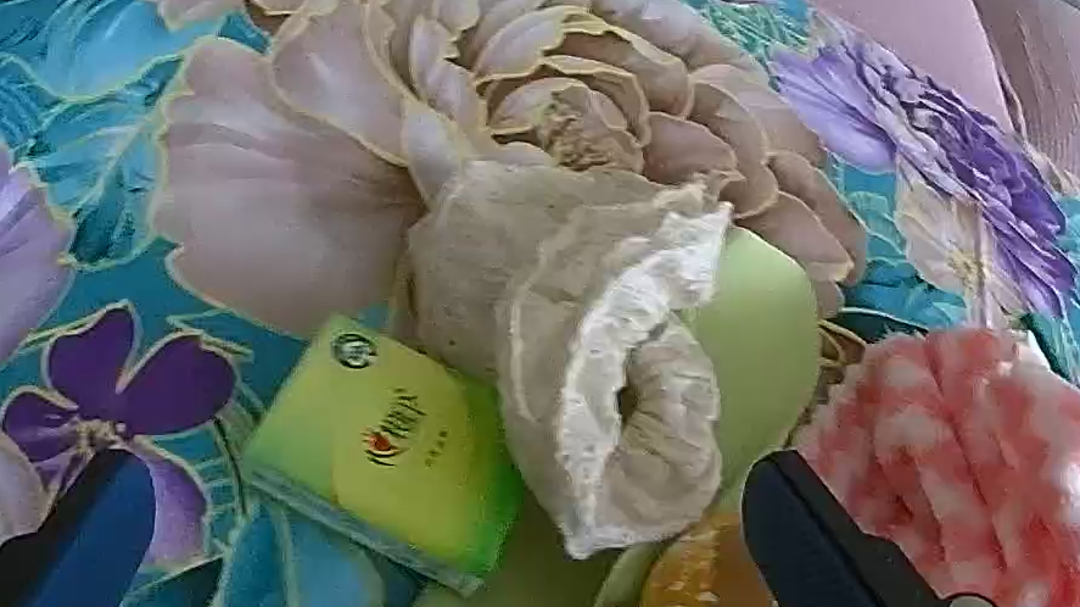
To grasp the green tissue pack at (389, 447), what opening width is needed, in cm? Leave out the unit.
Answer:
6.1
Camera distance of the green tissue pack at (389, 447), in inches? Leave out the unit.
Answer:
6.5
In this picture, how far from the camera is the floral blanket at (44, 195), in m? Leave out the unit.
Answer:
0.211
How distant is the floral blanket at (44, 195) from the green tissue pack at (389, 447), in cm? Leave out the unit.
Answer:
13.6
